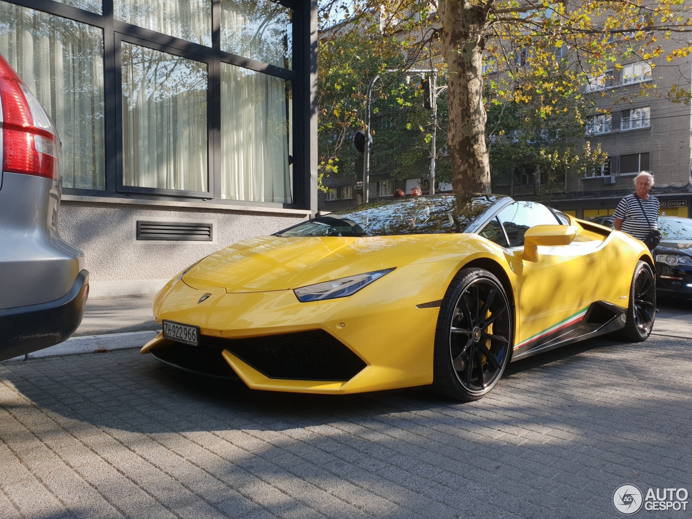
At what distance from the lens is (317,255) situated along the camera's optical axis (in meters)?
3.29

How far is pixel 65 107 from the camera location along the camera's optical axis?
7.27 meters

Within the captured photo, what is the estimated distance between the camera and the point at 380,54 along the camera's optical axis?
14.6m

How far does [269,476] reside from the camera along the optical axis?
88.3 inches

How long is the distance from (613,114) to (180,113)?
3003 centimetres

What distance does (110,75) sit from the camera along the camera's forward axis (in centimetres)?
755

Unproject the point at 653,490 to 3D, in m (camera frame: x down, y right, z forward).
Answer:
(0.88, 1.17, 2.22)

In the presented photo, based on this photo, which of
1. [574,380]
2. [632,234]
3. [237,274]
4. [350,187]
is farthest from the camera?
[350,187]

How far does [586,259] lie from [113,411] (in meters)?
3.41

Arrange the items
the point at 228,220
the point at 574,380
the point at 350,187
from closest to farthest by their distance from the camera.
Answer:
the point at 574,380 < the point at 228,220 < the point at 350,187

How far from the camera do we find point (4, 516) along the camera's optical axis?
186cm

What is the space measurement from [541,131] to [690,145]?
7.19 metres

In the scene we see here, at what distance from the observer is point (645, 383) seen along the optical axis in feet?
12.7

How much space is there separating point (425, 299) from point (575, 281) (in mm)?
1754

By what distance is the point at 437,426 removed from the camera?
2889 millimetres

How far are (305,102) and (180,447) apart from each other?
7899 mm

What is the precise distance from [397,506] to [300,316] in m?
1.04

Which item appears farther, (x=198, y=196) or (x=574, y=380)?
(x=198, y=196)

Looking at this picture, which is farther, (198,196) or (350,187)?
(350,187)

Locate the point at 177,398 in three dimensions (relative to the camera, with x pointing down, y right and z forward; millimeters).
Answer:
(759, -918, 3180)

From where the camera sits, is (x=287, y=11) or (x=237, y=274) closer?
(x=237, y=274)

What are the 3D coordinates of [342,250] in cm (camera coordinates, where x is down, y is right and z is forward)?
(-5, -2, 332)

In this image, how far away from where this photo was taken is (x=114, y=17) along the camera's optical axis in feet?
24.9
